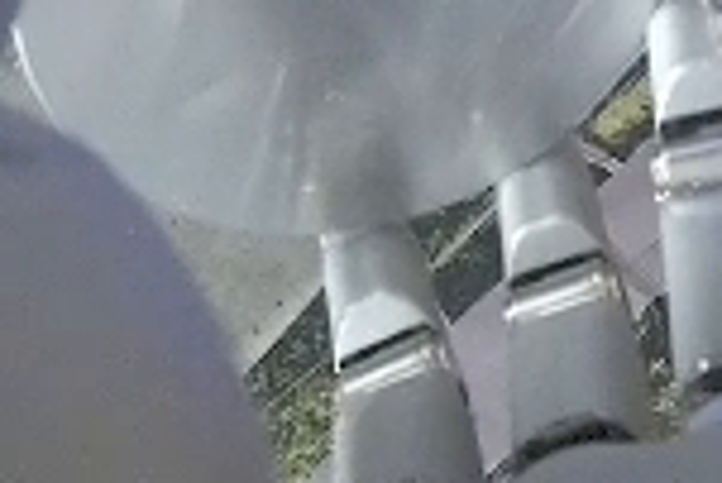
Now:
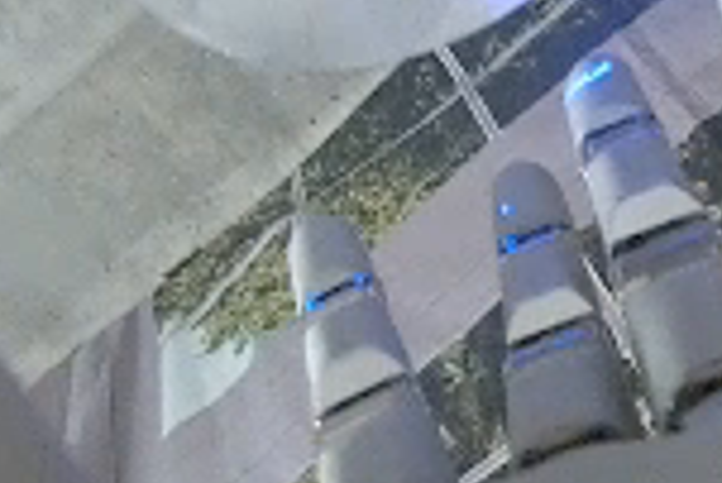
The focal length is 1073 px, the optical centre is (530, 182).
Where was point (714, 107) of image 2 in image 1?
hidden
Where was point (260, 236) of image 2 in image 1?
hidden
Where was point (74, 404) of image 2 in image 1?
out of view
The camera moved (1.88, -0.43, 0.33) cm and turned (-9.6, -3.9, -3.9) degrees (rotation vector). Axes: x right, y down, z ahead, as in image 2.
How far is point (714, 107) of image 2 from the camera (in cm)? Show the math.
In image 1: hidden, so can't triangulate
Depth ≈ 79.7 cm
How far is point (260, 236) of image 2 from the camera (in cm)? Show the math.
In image 1: hidden, so can't triangulate
Depth ≈ 105.0 cm
